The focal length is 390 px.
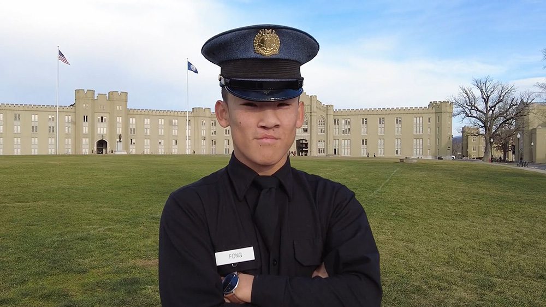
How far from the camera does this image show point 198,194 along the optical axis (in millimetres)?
2094

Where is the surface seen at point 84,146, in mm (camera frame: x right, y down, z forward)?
(-38506, -1397, 79625)

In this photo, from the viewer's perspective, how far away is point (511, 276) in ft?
18.8

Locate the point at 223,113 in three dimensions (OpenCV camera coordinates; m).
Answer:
(-0.28, -0.22, 2.17)

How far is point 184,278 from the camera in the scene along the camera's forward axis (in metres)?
1.90

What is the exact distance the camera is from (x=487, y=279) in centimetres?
558

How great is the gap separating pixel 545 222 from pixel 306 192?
10.0 meters

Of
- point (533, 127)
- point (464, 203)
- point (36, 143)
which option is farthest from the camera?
point (36, 143)

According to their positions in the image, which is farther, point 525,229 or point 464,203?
point 464,203

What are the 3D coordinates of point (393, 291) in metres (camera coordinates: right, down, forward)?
(1.59, 1.81, 5.10)

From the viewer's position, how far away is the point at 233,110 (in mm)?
2010

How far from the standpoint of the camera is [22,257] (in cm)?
613

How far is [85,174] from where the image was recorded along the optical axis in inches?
755

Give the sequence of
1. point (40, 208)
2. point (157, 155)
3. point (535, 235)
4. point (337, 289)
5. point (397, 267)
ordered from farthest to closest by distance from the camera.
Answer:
1. point (157, 155)
2. point (40, 208)
3. point (535, 235)
4. point (397, 267)
5. point (337, 289)

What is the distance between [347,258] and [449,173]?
23.7 metres

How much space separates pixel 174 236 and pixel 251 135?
0.65 meters

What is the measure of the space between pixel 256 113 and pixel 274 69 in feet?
1.01

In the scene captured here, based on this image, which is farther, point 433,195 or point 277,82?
point 433,195

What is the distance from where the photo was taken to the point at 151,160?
3609 centimetres

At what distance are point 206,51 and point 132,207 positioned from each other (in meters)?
9.59

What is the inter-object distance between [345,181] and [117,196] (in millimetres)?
9917

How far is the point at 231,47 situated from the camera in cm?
214

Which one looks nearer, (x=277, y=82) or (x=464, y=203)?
(x=277, y=82)
